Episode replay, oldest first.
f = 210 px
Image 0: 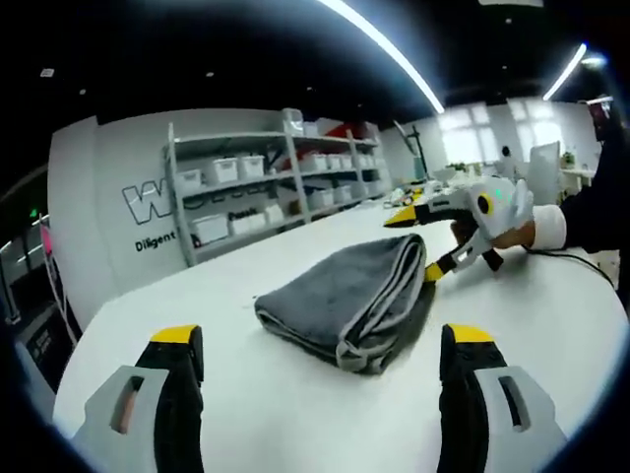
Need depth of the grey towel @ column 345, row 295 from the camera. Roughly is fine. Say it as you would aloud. twenty-one centimetres
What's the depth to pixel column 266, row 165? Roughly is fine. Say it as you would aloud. two hundred ninety-six centimetres
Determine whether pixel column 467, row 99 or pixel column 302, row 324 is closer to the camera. pixel column 302, row 324
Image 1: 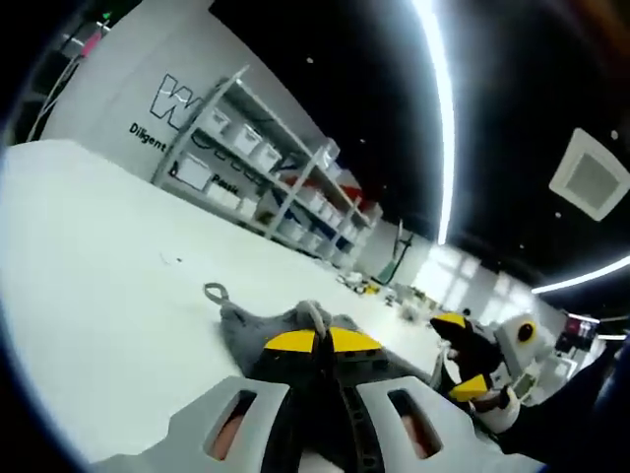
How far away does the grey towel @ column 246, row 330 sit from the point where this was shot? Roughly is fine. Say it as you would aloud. twenty centimetres
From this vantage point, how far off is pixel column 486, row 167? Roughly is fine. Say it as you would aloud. two hundred eleven centimetres
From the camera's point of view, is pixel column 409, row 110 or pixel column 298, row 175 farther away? pixel column 298, row 175
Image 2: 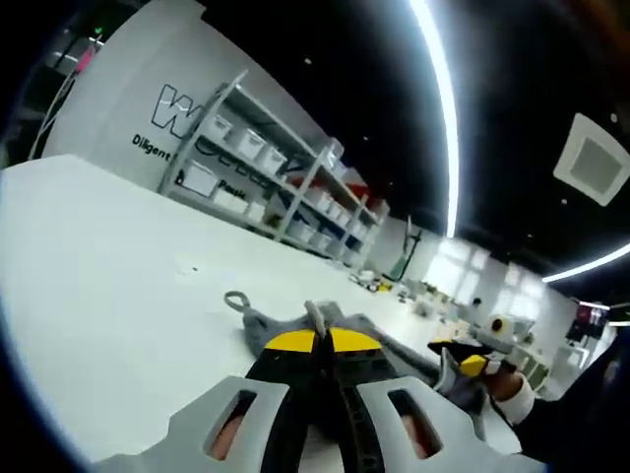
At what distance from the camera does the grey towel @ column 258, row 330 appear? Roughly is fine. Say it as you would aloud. twenty-one centimetres
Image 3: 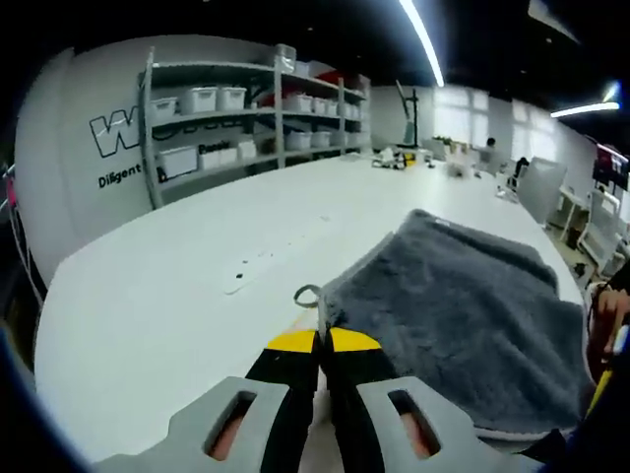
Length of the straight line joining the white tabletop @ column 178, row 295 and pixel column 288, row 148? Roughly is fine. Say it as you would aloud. three hundred ten centimetres
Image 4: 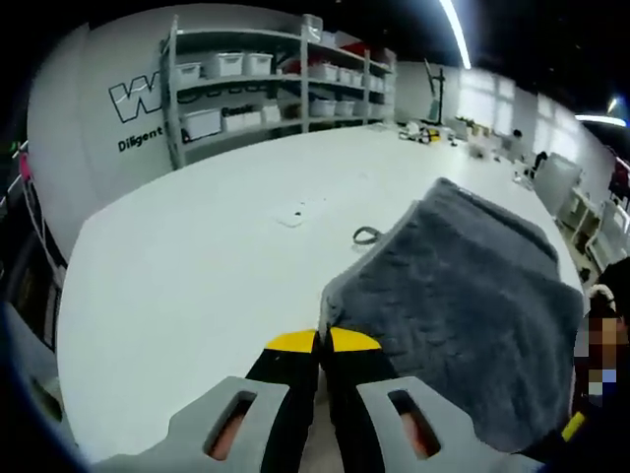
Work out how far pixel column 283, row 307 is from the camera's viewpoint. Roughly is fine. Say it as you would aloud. nineteen centimetres
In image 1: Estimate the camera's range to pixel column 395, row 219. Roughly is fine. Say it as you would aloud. five hundred eighty-one centimetres
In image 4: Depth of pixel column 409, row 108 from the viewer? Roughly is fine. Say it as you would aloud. four hundred thirty-three centimetres
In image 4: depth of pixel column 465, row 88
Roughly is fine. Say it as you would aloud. three hundred thirty centimetres
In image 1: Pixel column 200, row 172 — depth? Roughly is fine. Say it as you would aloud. one hundred eighty-six centimetres
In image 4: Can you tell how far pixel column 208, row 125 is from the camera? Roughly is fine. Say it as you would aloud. one hundred sixty-six centimetres
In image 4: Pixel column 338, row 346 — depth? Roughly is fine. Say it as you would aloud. eight centimetres
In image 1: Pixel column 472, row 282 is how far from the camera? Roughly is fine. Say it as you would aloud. four hundred forty-six centimetres
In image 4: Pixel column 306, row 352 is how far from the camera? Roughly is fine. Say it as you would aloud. eight centimetres
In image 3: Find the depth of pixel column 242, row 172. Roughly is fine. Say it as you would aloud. two hundred fifty-nine centimetres
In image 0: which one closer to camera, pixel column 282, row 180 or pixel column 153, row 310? pixel column 153, row 310
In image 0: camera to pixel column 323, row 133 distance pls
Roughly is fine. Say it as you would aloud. four hundred sixteen centimetres
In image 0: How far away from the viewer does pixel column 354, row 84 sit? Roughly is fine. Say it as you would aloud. three hundred one centimetres
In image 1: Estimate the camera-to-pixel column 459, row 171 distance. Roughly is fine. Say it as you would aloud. two hundred sixty-three centimetres
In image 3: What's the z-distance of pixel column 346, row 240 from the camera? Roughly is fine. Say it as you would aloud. thirty-five centimetres
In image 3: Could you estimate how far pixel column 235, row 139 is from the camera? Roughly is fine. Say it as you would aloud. two hundred forty-two centimetres
